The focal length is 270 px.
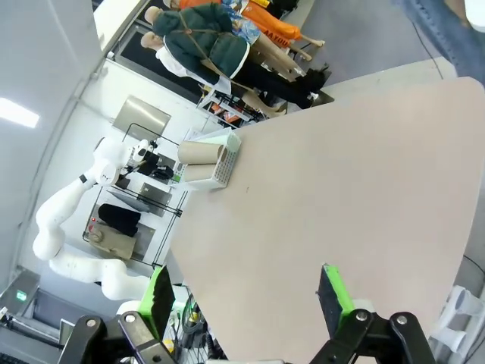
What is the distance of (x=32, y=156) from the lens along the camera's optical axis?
286.4 centimetres

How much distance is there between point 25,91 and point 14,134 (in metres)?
0.501

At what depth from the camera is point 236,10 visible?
2132 millimetres

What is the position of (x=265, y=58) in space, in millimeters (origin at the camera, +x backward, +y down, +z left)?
(-2395, -1264, -213)

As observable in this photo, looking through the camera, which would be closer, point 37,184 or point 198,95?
point 37,184

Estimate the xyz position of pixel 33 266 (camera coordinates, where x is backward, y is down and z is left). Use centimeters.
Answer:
(-363.4, 129.6, 363.0)

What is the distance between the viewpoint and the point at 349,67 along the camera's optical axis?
83.09 inches

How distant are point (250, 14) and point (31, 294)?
217.04 inches

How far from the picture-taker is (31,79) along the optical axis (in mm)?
1973

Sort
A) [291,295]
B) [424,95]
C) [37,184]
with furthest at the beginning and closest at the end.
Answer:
[37,184] → [291,295] → [424,95]

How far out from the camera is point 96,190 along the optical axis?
12.824 feet

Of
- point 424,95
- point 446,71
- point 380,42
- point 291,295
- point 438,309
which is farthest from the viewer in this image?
point 380,42

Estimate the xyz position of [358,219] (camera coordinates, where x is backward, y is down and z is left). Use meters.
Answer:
(-0.392, 0.043, -0.174)

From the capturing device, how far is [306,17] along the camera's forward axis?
3.584 m

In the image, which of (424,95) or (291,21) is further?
(291,21)

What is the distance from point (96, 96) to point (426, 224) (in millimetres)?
4607

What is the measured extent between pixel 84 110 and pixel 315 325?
4.498m

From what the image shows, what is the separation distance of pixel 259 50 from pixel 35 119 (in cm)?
264.7

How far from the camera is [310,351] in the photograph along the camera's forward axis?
0.350 metres

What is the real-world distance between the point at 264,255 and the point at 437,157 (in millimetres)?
385

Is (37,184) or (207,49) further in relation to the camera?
(37,184)

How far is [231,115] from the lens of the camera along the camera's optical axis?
362.3cm

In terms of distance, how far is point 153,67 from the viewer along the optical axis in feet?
13.748
